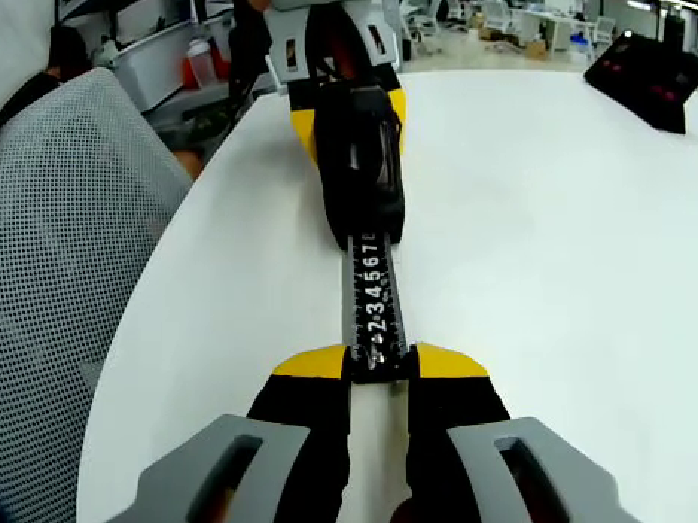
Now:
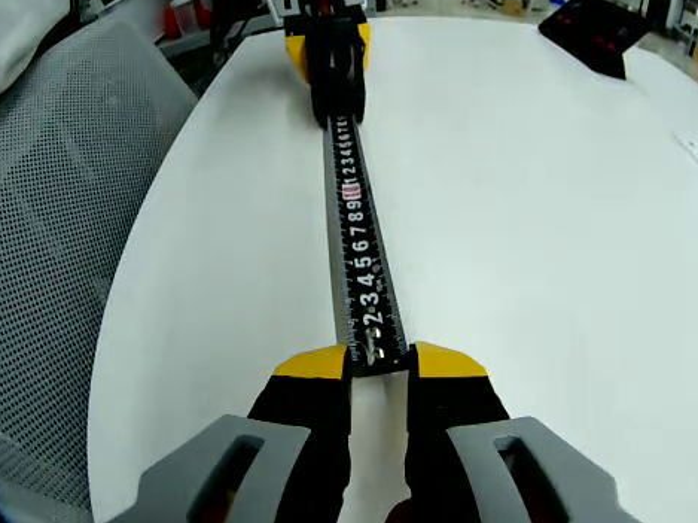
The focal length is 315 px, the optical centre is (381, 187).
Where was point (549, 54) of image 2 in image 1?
[601, 107]
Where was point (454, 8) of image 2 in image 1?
[478, 54]
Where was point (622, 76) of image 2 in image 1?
[682, 130]
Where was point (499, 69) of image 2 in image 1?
[559, 137]
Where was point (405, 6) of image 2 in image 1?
[430, 55]
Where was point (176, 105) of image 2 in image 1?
[166, 184]
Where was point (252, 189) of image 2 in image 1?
[247, 344]
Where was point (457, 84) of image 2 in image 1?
[517, 164]
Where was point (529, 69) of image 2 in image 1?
[590, 133]
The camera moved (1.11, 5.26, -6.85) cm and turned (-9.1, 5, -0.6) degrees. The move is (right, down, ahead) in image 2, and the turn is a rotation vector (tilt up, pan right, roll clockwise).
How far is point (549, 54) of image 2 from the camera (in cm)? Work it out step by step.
In image 1: (601, 107)
Lens distortion: too large to triangulate
Estimated depth: about 42.8 cm
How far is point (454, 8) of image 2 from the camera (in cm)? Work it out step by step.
In image 1: (478, 54)
Lens distortion: too large to triangulate
Estimated depth: about 357.5 cm
